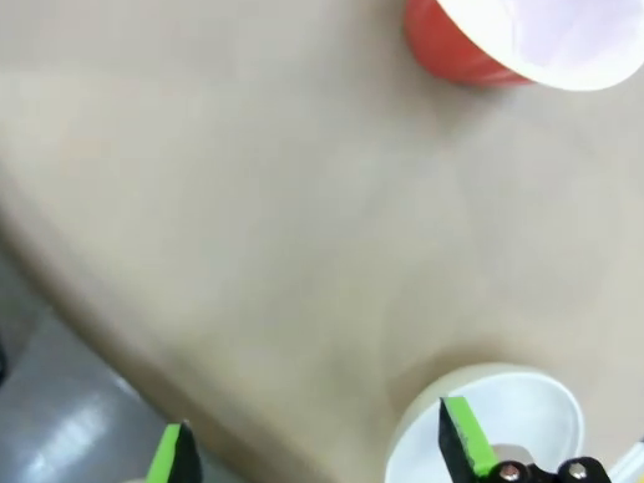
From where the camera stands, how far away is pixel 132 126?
0.701 feet

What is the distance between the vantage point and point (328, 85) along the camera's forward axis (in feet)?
0.700

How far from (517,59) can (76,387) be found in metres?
0.285

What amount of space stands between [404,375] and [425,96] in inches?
5.96

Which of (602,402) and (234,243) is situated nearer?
(234,243)

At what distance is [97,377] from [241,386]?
0.296 feet

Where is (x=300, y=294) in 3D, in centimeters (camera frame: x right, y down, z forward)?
(-1.1, 2.8, 23.4)

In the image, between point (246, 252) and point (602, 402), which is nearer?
point (246, 252)

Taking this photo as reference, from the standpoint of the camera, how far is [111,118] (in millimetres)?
212

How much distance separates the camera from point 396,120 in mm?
218

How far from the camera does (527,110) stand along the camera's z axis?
0.713 ft

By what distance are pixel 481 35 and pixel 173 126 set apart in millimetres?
157

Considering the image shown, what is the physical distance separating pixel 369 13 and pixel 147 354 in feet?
0.722

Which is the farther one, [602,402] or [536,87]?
[602,402]

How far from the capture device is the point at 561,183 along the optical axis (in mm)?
226

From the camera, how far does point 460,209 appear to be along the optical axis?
228mm

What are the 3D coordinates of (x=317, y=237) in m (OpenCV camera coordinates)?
(-0.002, -0.002, 0.229)

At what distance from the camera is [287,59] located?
210mm

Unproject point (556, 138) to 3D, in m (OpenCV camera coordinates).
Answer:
(0.129, -0.056, 0.221)

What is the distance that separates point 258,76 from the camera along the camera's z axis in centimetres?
21.1

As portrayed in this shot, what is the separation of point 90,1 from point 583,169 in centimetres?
28.8
